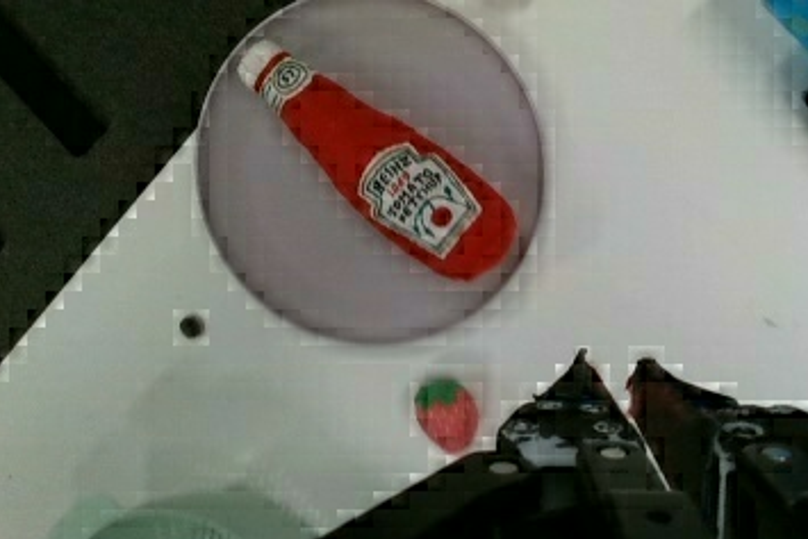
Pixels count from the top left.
**Judging by the image, how wide do you think the small red strawberry is, in mm? No need to be exact.**
49

**Distance of the round grey plate from the lens, in mm? No need to be exact.**
487

**How far from the camera would you say the small red strawberry is, in mm? No need to be exact.**
487

**How far is it from the small red strawberry at <447, 415> over to the round grey plate at <429, 69>, in mm? No need to be exact.**
237

